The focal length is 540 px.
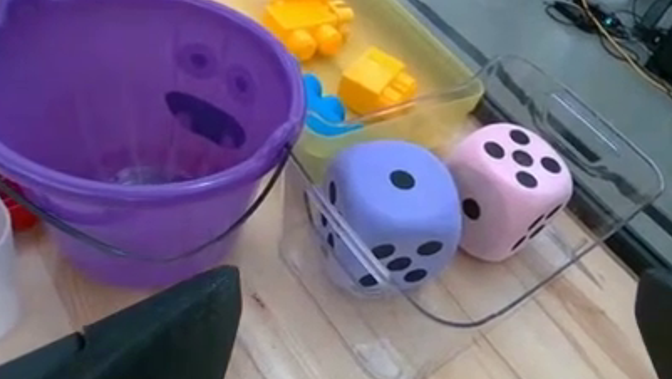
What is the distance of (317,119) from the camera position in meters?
0.386

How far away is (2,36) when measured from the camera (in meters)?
0.296

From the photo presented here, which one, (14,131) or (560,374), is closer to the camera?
(14,131)

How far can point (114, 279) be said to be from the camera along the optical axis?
333 mm

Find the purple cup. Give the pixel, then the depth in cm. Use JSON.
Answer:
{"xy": [124, 129], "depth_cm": 38.8}

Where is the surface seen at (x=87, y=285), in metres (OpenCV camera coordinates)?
(-0.153, 0.060, 0.354)

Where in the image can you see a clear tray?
[592, 163]

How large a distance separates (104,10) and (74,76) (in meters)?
0.044

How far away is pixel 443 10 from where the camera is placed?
8.318ft

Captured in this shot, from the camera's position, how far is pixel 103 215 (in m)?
0.254

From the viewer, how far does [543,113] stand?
0.454 meters

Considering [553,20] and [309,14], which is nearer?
[309,14]

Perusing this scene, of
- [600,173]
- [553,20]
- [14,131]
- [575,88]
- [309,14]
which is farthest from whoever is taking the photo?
[553,20]

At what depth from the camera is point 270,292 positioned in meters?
0.376

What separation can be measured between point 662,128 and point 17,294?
256.3 centimetres

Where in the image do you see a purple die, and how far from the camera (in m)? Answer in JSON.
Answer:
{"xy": [387, 217], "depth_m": 0.331}

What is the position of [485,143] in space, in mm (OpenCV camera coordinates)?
(112, -35, 400)

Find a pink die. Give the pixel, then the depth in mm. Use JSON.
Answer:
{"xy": [511, 190], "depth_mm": 376}

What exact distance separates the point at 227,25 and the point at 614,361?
367mm

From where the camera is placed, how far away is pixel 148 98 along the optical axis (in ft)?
1.251

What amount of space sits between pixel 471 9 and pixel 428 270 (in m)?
2.500
